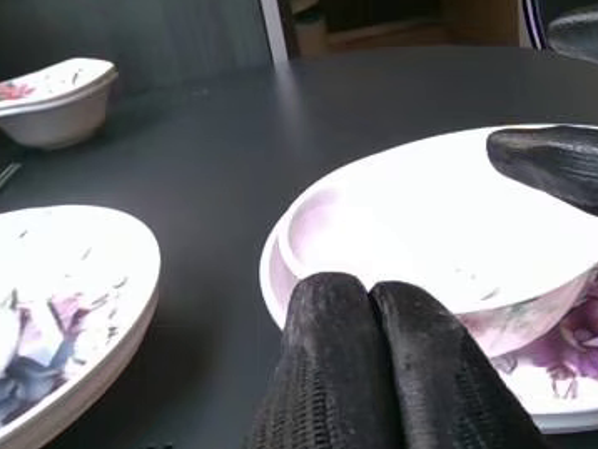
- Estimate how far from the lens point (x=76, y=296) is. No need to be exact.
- 36cm
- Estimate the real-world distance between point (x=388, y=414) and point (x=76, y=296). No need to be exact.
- 32cm
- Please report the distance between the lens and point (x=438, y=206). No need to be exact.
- 32cm
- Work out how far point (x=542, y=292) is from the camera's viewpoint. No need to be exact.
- 22cm
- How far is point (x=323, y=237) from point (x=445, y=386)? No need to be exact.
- 25cm
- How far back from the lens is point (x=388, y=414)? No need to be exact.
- 7cm
